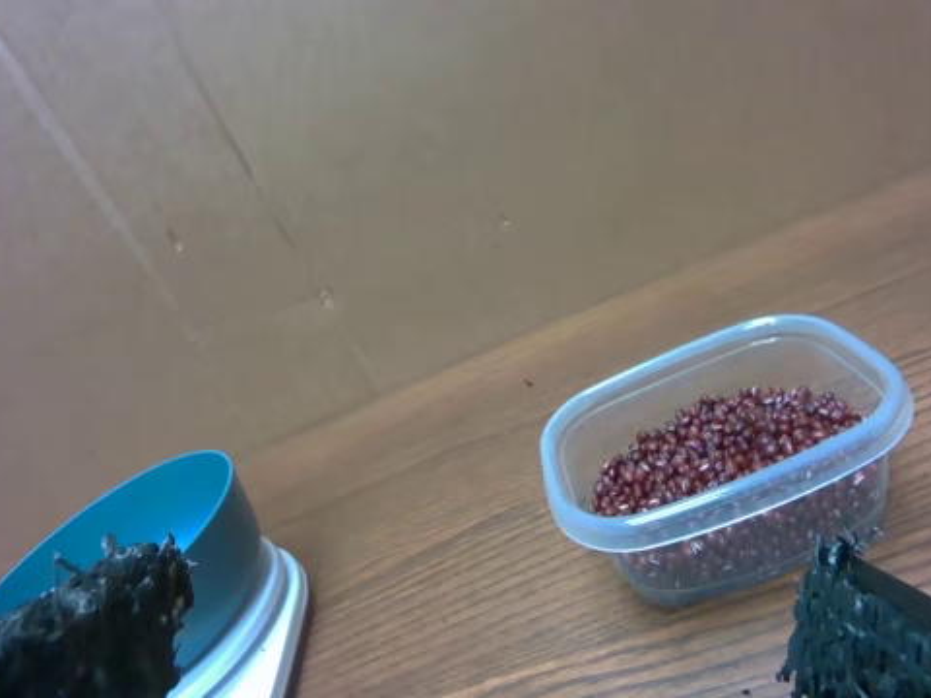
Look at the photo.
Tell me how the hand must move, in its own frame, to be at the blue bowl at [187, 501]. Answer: left by 217 mm, down by 205 mm and forward by 275 mm
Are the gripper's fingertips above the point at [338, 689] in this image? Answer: yes
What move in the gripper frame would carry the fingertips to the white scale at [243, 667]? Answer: left by 143 mm, down by 234 mm and forward by 168 mm
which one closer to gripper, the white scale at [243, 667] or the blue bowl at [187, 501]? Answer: white scale
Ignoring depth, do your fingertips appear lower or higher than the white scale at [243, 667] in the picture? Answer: higher
